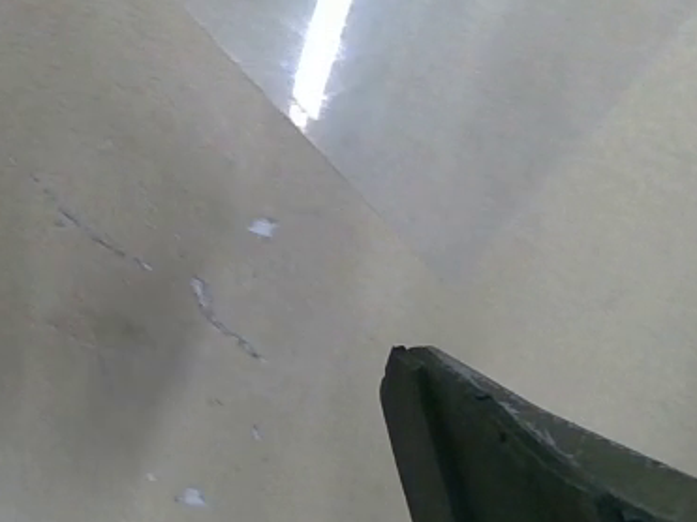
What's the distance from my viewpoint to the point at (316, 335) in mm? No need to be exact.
Around 208 mm
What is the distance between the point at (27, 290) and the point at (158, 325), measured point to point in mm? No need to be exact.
Around 32 mm
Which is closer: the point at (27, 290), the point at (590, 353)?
The point at (27, 290)
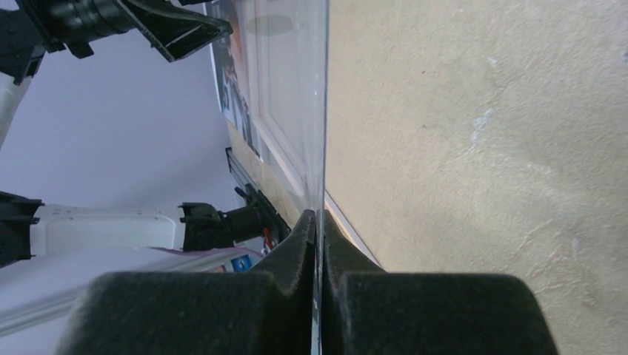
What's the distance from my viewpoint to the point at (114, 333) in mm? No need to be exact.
Around 31 mm
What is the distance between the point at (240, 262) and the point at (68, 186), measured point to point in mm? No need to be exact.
Around 462 mm
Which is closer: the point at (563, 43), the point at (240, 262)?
The point at (563, 43)
